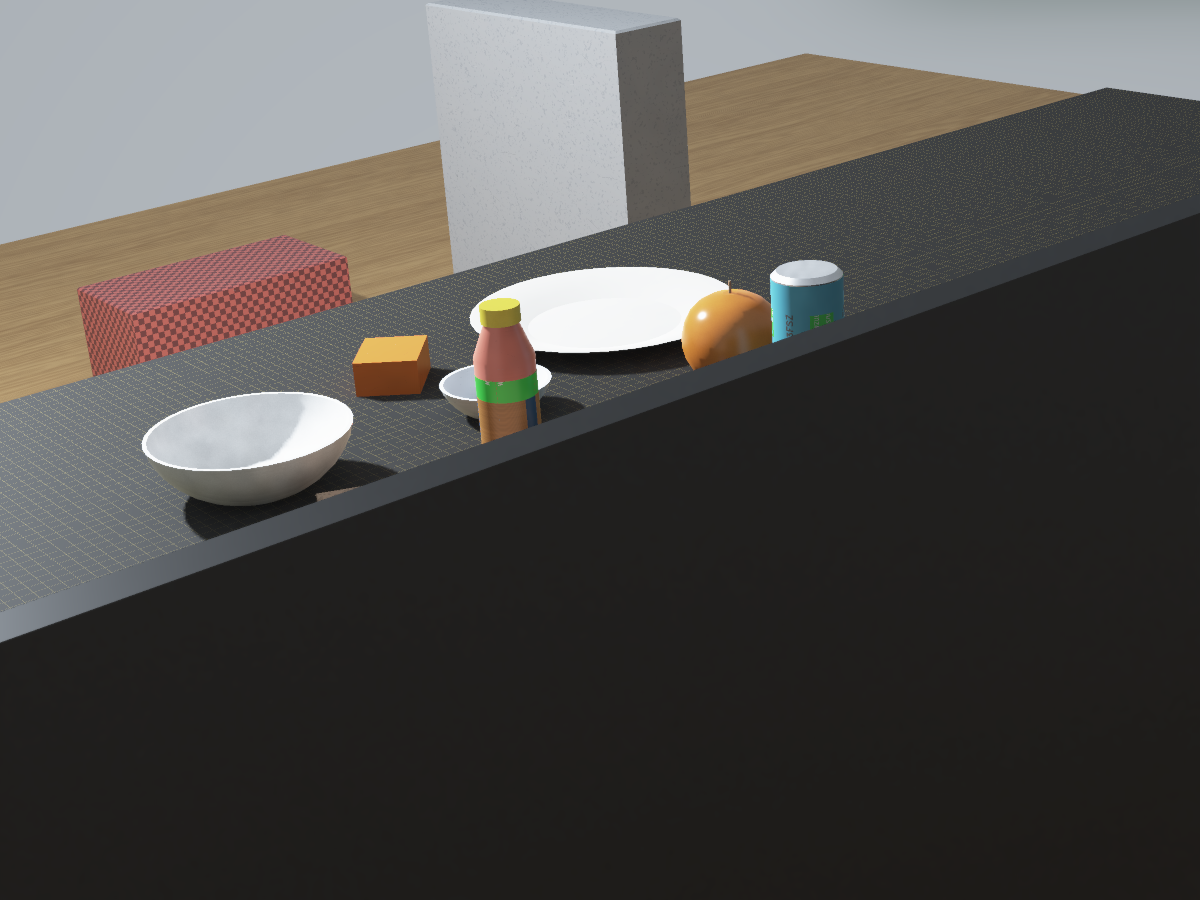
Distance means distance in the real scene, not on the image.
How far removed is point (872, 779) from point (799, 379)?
20.7 cm

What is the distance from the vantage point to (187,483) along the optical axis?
1.35 m

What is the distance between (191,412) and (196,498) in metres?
0.10

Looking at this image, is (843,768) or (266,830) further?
(843,768)

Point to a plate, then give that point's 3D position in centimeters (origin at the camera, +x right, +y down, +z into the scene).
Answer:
[605, 307], at (0.5, -13.2, 174.8)

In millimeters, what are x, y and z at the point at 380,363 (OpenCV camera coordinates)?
(-183, -72, 1574)

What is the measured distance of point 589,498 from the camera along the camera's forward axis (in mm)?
704

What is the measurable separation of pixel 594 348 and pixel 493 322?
270mm

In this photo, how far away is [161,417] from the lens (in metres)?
1.57

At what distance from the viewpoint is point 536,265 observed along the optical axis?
190.3 cm

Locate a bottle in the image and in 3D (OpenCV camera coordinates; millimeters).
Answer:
(505, 372), at (-68, -56, 1371)

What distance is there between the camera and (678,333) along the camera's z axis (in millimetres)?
1642

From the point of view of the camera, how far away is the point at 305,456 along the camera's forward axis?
1.35 m

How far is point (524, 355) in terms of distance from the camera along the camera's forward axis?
1.38 metres

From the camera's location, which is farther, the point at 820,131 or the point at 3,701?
the point at 820,131

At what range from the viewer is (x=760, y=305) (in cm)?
151.7

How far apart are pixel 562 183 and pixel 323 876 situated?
2.61 m

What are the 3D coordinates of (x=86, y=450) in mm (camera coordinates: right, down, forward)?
(-411, 0, 1516)

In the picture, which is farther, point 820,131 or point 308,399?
point 820,131
